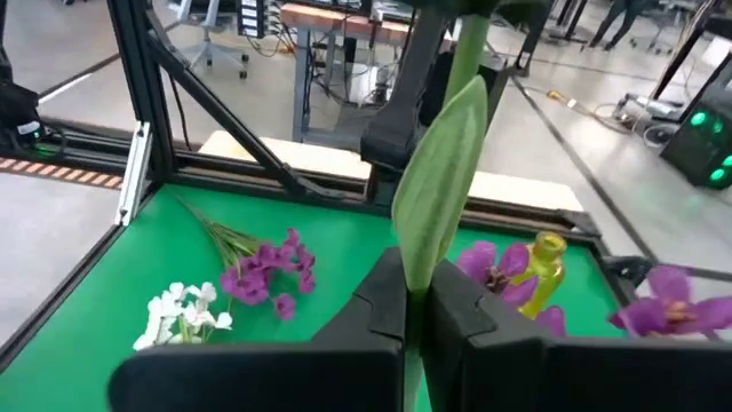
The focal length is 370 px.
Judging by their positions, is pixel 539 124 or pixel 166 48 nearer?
pixel 166 48

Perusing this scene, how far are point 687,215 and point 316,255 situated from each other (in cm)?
287.1

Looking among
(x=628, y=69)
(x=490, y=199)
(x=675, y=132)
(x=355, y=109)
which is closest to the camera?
(x=490, y=199)

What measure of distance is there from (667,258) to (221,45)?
3.56 m

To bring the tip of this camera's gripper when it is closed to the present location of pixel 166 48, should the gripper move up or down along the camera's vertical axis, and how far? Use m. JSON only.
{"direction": "up", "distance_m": 0.223}

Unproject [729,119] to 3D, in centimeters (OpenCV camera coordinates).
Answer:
(256.4, -59.0, 258.3)

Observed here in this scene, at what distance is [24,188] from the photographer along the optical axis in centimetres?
55.3

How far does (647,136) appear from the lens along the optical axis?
3.23 meters

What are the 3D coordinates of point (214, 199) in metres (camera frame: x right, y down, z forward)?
(-0.240, -0.007, 0.595)

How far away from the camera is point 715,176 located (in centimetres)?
268.6

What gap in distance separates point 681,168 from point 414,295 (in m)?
3.72

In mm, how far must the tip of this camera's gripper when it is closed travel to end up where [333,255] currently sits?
439

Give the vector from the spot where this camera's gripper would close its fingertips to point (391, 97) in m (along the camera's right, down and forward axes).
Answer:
(0.029, -0.169, 0.417)

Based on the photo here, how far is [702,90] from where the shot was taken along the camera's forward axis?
2.94m

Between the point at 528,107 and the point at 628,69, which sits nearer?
the point at 528,107

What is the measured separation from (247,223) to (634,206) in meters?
2.66

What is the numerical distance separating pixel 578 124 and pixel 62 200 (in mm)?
3734

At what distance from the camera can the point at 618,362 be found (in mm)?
33

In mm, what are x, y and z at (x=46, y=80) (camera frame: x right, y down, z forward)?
(-2134, -826, 2468)

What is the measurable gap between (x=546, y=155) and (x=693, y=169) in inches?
43.91

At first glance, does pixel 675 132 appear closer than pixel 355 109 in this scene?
No

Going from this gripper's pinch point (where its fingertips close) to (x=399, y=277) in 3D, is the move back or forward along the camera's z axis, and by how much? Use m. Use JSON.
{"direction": "back", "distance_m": 0.026}

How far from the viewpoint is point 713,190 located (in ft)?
8.94

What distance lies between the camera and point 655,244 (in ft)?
6.92

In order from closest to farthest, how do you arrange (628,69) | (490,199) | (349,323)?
(349,323) → (490,199) → (628,69)

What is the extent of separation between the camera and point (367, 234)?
0.59 meters

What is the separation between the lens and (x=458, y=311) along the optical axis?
0.220ft
